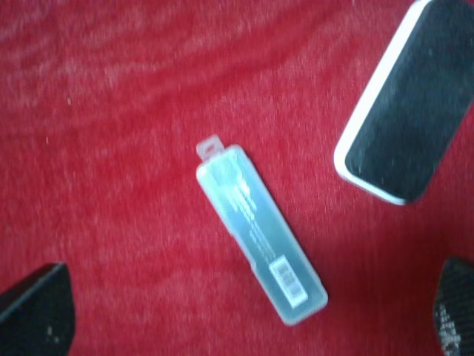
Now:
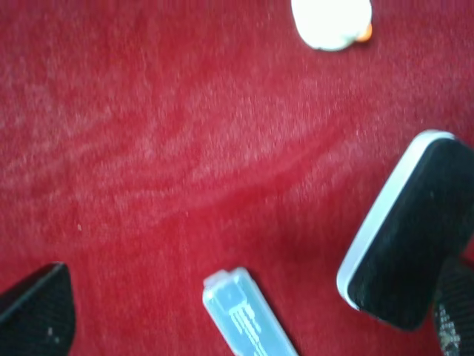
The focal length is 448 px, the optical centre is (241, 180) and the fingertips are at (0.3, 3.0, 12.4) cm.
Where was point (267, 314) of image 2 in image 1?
[263, 192]
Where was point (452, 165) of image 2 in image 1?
[451, 19]
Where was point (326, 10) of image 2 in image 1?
out of view
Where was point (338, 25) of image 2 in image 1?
out of view
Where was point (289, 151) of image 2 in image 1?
[283, 22]
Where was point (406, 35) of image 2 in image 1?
out of view
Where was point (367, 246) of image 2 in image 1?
[367, 112]
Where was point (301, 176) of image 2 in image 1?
[297, 49]
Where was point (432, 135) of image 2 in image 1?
out of view
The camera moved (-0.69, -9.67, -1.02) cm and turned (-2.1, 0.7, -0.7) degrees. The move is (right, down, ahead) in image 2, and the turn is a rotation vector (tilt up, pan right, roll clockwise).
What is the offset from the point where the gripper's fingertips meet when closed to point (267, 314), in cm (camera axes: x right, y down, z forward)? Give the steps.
In image 1: (263, 192)
Lens distortion: small
Corrected for the turn = (263, 192) rotated by (2.1, -0.7, 0.7) degrees = (257, 176)
Shift in y = 176 − 314 = -138 px
Pixels from centre = 176 − 180 = -4 px
Depth = (focal length × move down − pixels from centre × move ahead) / shift = (448 × (-9.67) − (-4) × (-1.02)) / (-138) = (-4332.16 − 4.08) / (-138) = -4336.24 / (-138) = 31.4 cm
Right of the camera = (x − centre x) × depth / focal length = (267 − 241) × 31.4 / 448 = 1.8 cm
Down from the camera = (y − centre y) × depth / focal length = (314 − 180) × 31.4 / 448 = 9.4 cm
From the fingertips = (right, down, depth) − fingertips = (1.8, 9.4, 31.4) − (0.3, 3.0, 12.4) = (1.5, 6.4, 19.0) cm
Between the fingers? no
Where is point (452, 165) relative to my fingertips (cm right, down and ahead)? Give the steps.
In image 1: (451, 19)
Lens distortion: small
Corrected for the turn = (451, 19) rotated by (2.1, -0.7, 0.7) degrees = (449, 4)
Shift in y = 4 − 165 = -161 px
Pixels from centre = 4 − 180 = -176 px
Depth = (focal length × move down − pixels from centre × move ahead) / shift = (448 × (-9.67) − (-176) × (-1.02)) / (-161) = (-4332.16 − 179.52) / (-161) = -4511.68 / (-161) = 28.0 cm
Right of the camera = (x − centre x) × depth / focal length = (452 − 241) × 28.0 / 448 = 13.2 cm
Down from the camera = (y − centre y) × depth / focal length = (165 − 180) × 28.0 / 448 = -0.9 cm
From the fingertips = (right, down, depth) − fingertips = (13.2, -0.9, 28.0) − (0.3, 3.0, 12.4) = (12.9, -3.9, 15.6) cm
Between the fingers? no
